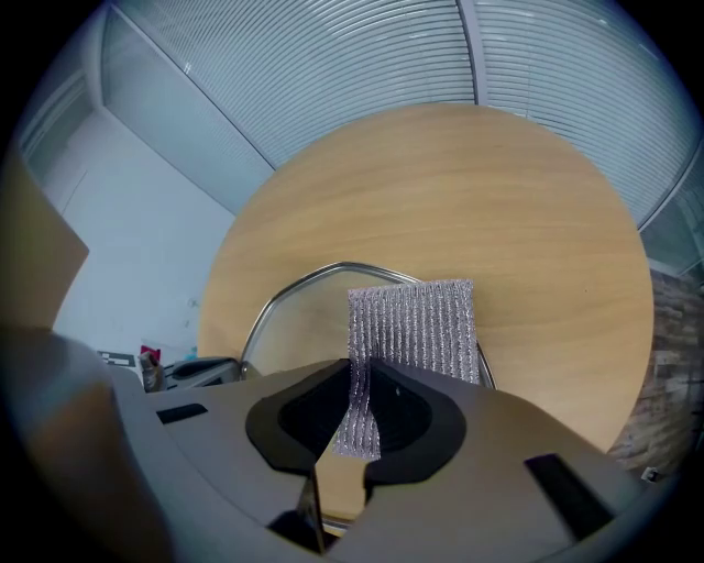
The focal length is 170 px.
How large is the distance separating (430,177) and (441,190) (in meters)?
0.037

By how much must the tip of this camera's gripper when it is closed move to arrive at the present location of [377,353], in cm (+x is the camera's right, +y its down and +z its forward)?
(2.0, -0.1, 0.6)

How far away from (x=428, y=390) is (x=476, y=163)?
300 mm

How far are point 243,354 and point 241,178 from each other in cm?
131.1

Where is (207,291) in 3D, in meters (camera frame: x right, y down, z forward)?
(-0.434, 0.031, 0.375)

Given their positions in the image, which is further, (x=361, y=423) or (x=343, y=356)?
(x=343, y=356)

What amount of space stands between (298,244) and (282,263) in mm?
42

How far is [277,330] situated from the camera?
205 mm

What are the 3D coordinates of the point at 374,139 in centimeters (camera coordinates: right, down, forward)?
(3.7, -35.1, 33.4)

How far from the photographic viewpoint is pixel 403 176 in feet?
0.760

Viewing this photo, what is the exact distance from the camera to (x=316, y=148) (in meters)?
0.464

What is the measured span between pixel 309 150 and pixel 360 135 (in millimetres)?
224

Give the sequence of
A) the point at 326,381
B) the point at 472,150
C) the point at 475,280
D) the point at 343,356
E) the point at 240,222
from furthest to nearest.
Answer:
1. the point at 240,222
2. the point at 472,150
3. the point at 343,356
4. the point at 475,280
5. the point at 326,381

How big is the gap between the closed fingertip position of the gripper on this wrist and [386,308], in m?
0.044

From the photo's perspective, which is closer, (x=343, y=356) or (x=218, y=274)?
(x=343, y=356)

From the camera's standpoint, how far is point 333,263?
201 millimetres

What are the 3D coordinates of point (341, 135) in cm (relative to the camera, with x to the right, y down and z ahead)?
(-5.8, -47.4, 43.5)

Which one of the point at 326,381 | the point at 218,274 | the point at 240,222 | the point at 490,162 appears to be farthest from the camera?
the point at 240,222

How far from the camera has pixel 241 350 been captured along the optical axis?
0.222m

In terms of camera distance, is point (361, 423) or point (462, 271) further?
point (462, 271)

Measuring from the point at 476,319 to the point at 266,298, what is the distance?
274mm

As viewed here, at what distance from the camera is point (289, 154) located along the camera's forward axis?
70.9 cm

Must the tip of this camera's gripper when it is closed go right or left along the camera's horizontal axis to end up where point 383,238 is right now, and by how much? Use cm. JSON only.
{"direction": "right", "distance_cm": 3.6}

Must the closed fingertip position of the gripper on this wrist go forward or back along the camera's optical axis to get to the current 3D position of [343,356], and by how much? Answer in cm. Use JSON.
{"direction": "forward", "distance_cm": 5.2}

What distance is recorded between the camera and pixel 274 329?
209mm

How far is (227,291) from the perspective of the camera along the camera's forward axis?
0.312 metres

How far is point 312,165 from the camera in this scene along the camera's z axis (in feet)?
1.304
